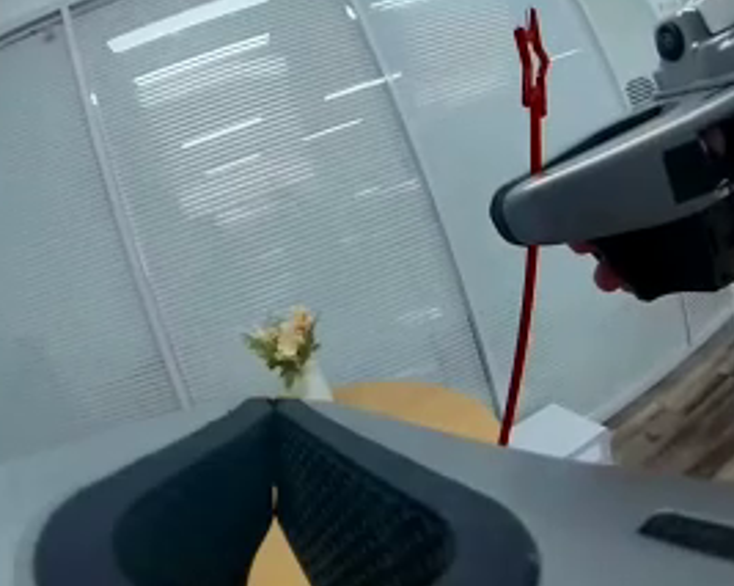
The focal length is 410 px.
How far does the camera sit from the surface at (x=15, y=78)?
Roughly 1.08 metres.
So how far away from us is the surface at (x=501, y=48) in this picture?
Estimated at 1.55 metres.
If you stretched a string from the surface at (x=15, y=78) straight to the surface at (x=334, y=361), how long would it be?
I'd say 1.67 metres.
Which of the surface at (x=270, y=342) or the surface at (x=235, y=116) is the shorter distance from the camera?
I'd say the surface at (x=270, y=342).
Estimate depth: the surface at (x=334, y=361).
1.53 metres from the camera.
What is the distance between the camera and the surface at (x=345, y=279)?
Its depth is about 1.50 metres.
How far away does the surface at (x=232, y=125) sit from the point where this was shot?
About 1.33 metres.
